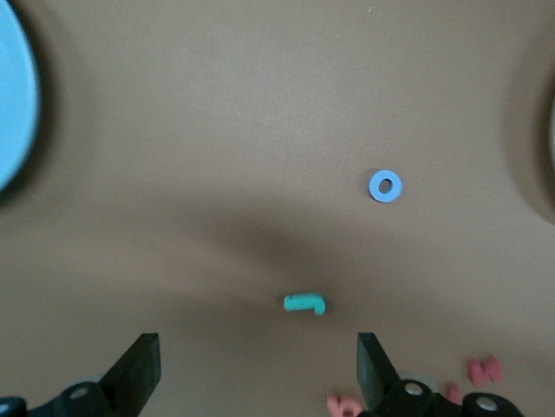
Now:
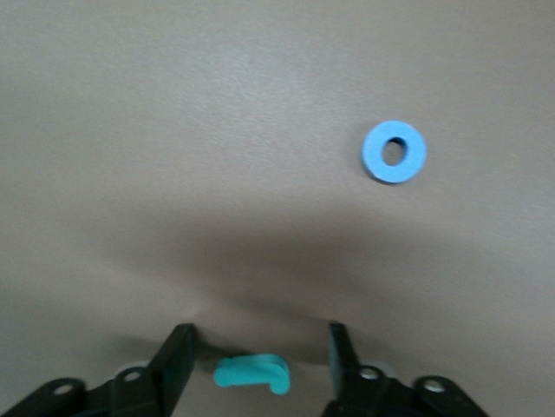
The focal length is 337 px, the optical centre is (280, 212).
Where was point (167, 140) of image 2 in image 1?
[263, 175]
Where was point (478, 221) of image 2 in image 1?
[428, 223]
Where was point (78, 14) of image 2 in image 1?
[216, 105]
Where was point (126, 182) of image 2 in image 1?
[238, 197]
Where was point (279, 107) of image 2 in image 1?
[325, 159]
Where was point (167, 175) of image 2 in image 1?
[262, 194]
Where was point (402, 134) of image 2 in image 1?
[390, 177]
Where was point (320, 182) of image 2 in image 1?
[345, 200]
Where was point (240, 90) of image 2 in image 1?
[304, 150]
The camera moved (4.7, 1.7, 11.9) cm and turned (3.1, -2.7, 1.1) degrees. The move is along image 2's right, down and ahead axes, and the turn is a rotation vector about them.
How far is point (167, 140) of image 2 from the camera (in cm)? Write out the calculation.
Match in image 1: (263, 175)
Lens distortion: small
Without the rotation = (263, 175) rotated by (-3.1, 2.7, -1.1) degrees = (278, 194)
Disparity in x = 278 − 167 = 111 px
Pixels from centre = 278 − 280 = -2 px
Depth = (focal length × move right − pixels from centre × move ahead) ÷ disparity = (337 × 4.7 − (-2) × 11.9) ÷ 111 = (1583.9 − (-23.8)) ÷ 111 = 1607.7 ÷ 111 = 14.5 cm
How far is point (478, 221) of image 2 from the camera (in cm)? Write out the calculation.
Match in image 1: (428, 223)
Lens distortion: small
Without the rotation = (428, 223) rotated by (-3.1, 2.7, -1.1) degrees = (448, 239)
Disparity in x = 448 − 478 = -30 px
Pixels from centre = 448 − 280 = 168 px
Depth = (focal length × move right − pixels from centre × move ahead) ÷ disparity = (337 × 4.7 − 168 × 11.9) ÷ (-30) = (1583.9 − 1999.2) ÷ (-30) = -415.3 ÷ (-30) = 13.8 cm
